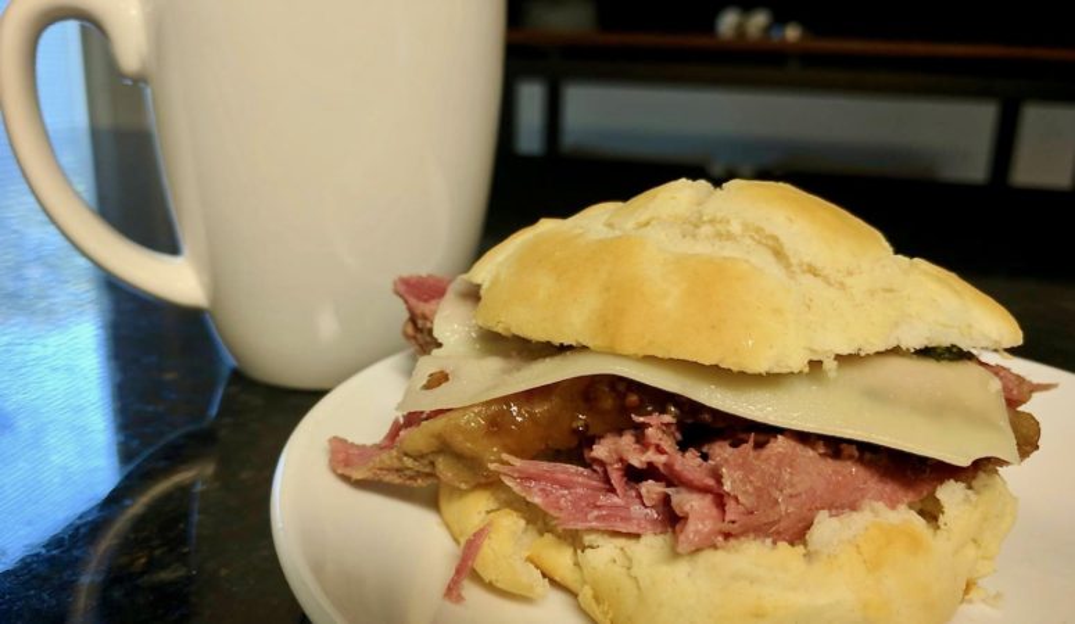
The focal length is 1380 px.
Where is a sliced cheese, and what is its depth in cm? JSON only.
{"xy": [778, 401], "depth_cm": 25.4}
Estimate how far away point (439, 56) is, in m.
0.319
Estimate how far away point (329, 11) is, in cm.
30.1
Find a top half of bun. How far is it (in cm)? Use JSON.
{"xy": [730, 280], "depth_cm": 25.5}
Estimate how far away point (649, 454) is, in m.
0.259
